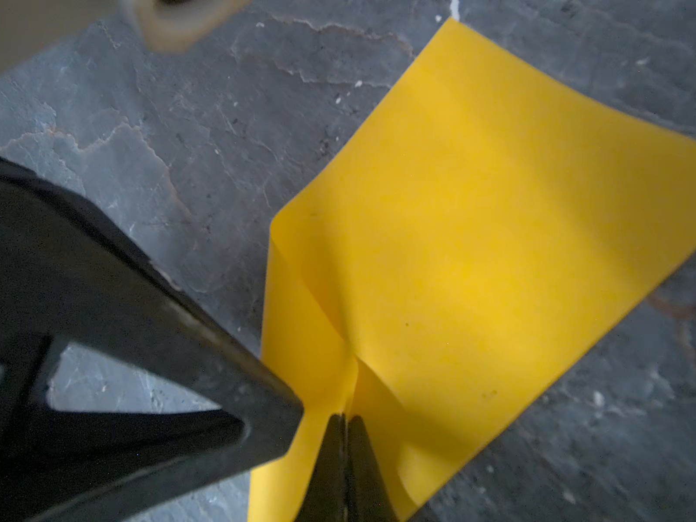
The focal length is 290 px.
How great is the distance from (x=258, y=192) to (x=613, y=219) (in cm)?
12.1

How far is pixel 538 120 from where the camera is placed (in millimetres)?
91

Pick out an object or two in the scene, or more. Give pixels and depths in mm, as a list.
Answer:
- ridge [352,361]: 100 mm

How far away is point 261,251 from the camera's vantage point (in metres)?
0.120

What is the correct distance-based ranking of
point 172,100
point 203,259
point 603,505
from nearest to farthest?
point 603,505 < point 203,259 < point 172,100

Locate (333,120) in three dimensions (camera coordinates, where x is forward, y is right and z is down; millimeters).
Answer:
(117, -6, -52)

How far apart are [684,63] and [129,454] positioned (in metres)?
0.171

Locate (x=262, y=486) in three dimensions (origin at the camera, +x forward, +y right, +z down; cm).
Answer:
(10.4, -3.1, 7.5)

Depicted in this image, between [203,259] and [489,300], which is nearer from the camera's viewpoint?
[489,300]

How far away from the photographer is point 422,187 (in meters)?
0.100

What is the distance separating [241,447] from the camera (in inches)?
2.88

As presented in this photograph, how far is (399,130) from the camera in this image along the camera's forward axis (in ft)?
0.348

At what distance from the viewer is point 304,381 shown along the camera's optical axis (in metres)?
0.102

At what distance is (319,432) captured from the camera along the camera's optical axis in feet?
0.323

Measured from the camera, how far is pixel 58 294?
45 mm

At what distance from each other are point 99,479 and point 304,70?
13.8cm

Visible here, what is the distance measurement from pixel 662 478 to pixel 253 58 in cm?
19.4

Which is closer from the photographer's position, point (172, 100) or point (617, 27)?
point (617, 27)
